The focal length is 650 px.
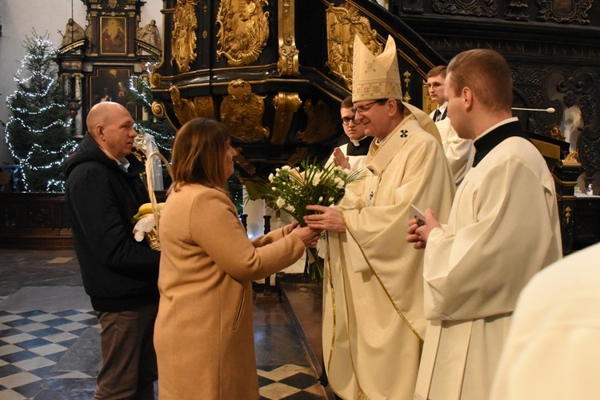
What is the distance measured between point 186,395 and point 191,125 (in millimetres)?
991

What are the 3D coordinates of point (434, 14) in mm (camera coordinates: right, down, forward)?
(1900, -2626, 9148)

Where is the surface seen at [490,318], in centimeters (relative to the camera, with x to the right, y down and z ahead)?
(61, 38, 206)

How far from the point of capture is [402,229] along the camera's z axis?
275 cm

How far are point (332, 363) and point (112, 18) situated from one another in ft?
56.4

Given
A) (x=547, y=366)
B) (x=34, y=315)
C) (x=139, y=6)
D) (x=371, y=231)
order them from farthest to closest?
(x=139, y=6) > (x=34, y=315) > (x=371, y=231) > (x=547, y=366)

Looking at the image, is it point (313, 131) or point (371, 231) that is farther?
point (313, 131)

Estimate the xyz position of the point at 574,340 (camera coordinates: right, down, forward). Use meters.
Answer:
(0.22, 0.11, 0.52)

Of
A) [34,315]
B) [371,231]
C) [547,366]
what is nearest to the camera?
[547,366]

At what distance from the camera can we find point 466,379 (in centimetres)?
209

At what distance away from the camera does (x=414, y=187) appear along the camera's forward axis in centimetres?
278

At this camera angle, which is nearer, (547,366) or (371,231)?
(547,366)

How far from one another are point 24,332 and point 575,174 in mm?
5802

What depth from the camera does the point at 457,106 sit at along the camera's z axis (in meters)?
2.11

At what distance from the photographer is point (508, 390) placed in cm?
56

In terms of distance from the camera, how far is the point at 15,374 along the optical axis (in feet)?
15.5

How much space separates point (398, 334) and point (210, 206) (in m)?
1.08

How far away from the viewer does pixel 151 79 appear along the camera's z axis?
5.58 m

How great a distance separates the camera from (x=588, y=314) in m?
0.52

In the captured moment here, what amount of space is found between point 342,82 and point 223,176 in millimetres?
2886

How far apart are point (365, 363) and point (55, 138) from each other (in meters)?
14.6

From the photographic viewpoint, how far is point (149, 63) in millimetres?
15836

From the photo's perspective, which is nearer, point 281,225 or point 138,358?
point 138,358
